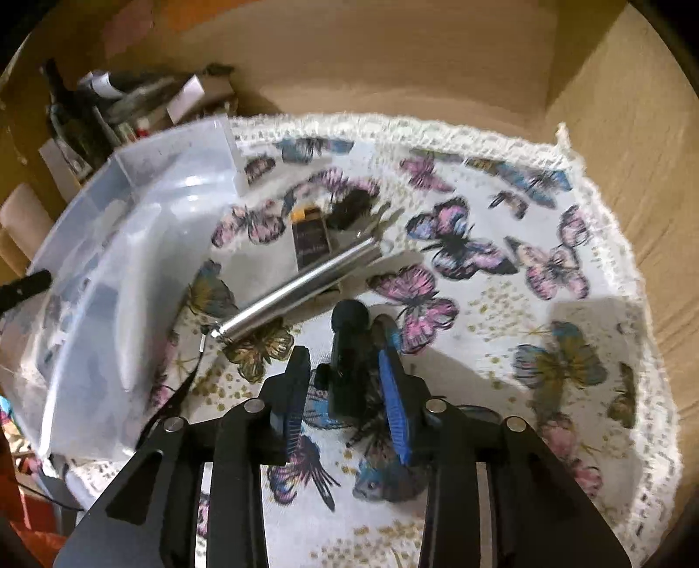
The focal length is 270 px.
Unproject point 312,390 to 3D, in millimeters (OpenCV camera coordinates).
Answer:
(-15, 50, 127)

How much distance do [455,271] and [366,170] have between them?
0.415 feet

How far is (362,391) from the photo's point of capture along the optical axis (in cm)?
11.2

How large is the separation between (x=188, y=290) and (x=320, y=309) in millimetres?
97

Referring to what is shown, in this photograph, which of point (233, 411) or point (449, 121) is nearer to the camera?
point (233, 411)

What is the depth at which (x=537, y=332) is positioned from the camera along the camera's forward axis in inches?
5.01

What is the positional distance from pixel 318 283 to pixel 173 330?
104 mm

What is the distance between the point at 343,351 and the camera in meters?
0.120

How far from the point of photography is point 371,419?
11.7 centimetres

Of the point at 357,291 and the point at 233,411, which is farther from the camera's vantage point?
the point at 357,291

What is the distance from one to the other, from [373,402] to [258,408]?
6.5 centimetres

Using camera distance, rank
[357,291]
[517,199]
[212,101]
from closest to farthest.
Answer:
[357,291]
[517,199]
[212,101]

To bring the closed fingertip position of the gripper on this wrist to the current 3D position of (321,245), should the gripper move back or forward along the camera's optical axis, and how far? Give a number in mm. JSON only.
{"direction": "forward", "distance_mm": 39}

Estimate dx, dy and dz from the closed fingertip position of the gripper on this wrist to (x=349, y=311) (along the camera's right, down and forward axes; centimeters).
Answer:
(0.2, -2.6, 0.2)

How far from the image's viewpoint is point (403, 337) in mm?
139

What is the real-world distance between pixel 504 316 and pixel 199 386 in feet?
0.591

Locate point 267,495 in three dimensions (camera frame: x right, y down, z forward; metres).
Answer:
(-0.036, 0.098, 0.097)

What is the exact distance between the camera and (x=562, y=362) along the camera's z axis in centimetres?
11.2

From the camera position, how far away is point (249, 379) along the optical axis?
13.2 cm

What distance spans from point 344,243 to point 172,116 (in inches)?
12.77

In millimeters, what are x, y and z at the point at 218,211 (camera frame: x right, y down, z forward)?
(-109, -69, 213)

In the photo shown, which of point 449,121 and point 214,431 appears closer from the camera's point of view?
point 214,431

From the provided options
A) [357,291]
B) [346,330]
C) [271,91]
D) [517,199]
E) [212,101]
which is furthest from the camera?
[271,91]

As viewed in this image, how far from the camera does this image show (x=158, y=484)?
4.1 centimetres

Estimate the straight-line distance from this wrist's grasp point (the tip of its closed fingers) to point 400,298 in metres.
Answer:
0.051

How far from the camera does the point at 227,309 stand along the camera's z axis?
0.515ft

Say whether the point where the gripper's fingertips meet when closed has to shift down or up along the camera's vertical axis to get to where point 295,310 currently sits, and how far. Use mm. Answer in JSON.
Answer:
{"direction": "up", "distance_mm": 24}
